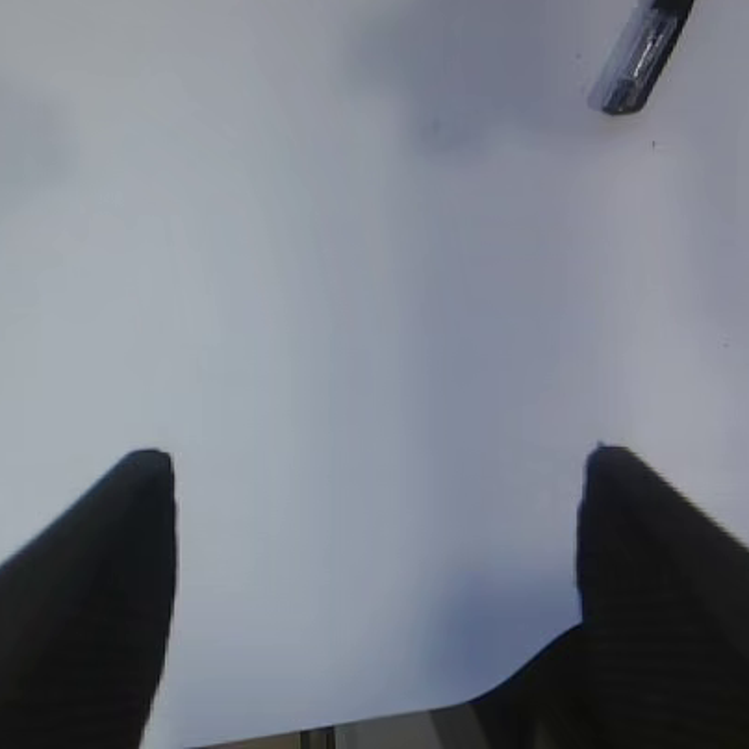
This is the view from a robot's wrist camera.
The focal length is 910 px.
Query: How far off is the pen from the hand's fingertips? (Unit: inches) Return JSON.
Result: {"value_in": 9.5}
